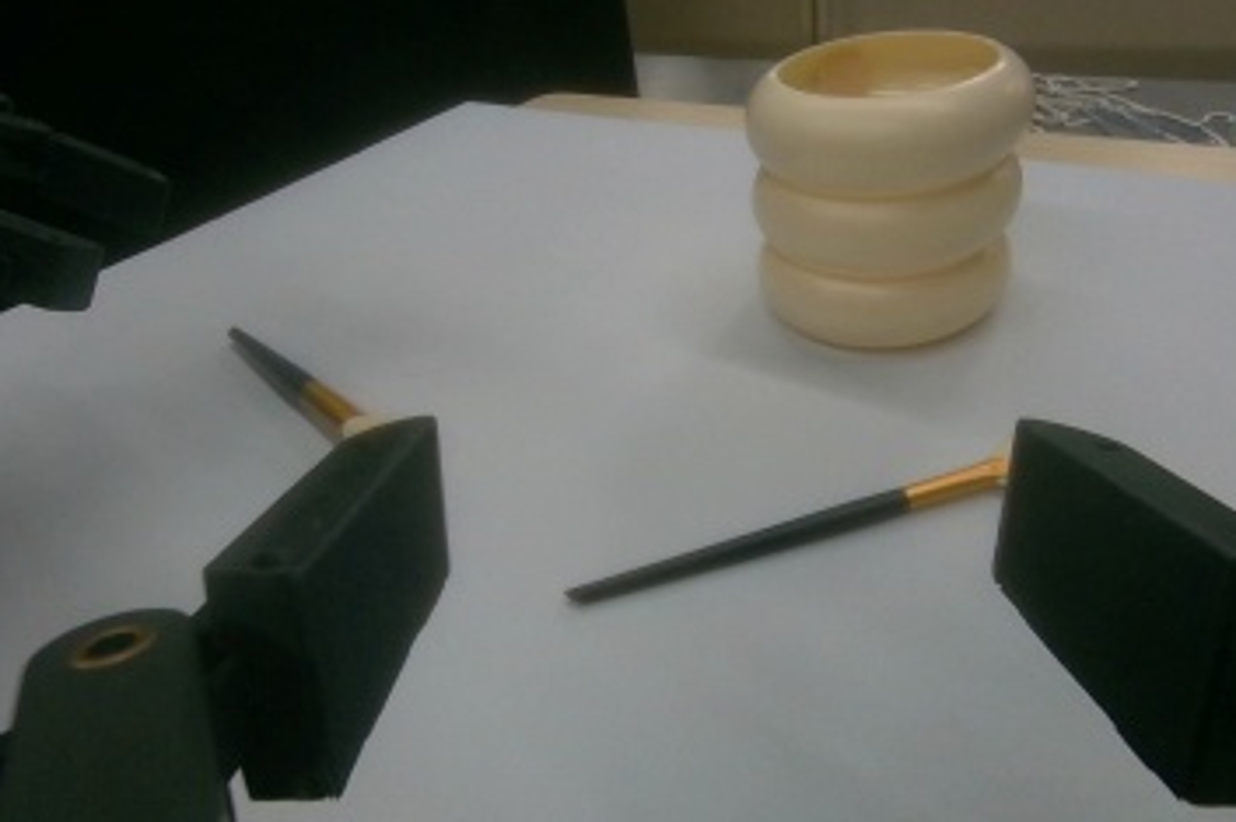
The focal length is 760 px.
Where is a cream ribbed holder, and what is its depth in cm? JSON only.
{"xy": [891, 113], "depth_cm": 24.7}
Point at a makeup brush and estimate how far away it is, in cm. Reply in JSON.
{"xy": [943, 487], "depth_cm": 23.7}
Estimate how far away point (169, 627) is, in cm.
6.4
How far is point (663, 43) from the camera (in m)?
2.13
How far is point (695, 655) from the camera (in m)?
0.21
